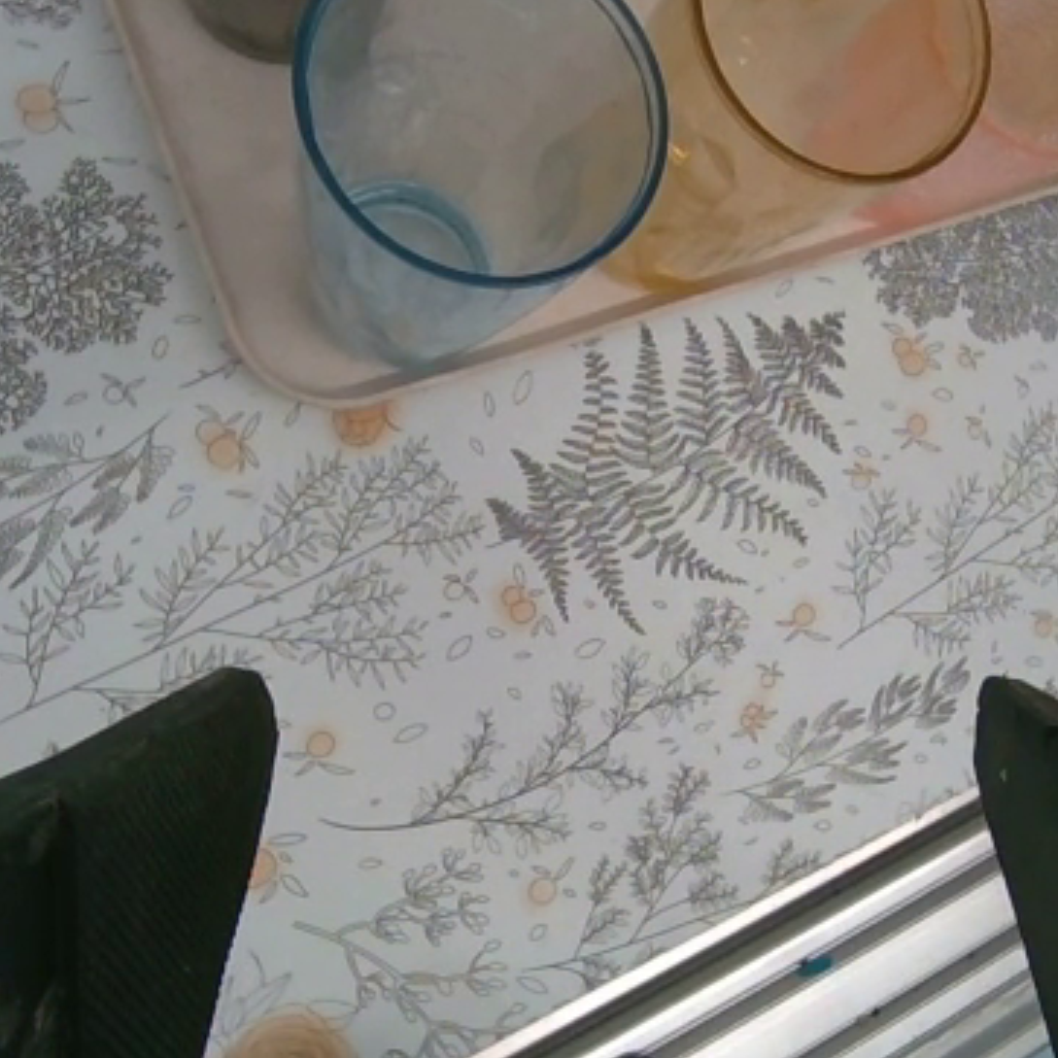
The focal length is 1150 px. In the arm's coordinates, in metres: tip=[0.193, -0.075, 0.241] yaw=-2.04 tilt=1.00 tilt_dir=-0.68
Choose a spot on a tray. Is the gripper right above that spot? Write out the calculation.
Tray: at (217, 100)
Going straight down, the gripper lands at: (400, 673)
Offset right in the picture ≈ -0.063 m
Offset up in the picture ≈ 0.182 m
Picture right, in the arm's axes = (cos(yaw), sin(yaw)) = (cos(-2.04), sin(-2.04)) = (-0.452, -0.892)
Picture up, in the arm's axes = (-sin(yaw), cos(yaw)) = (0.892, -0.452)
Move = offset right × picture right + offset up × picture up = -0.063 × (-0.452, -0.892) + 0.182 × (0.892, -0.452) = (0.191, -0.026) m
Goal = tip + move = (0.193, -0.075) + (0.191, -0.026) = (0.384, -0.101) m
Length of the move = √(0.191² + (-0.026)²) = 0.193 m
Lined up (within 0.02 m)? 0.193 ≥ 0.02, so no
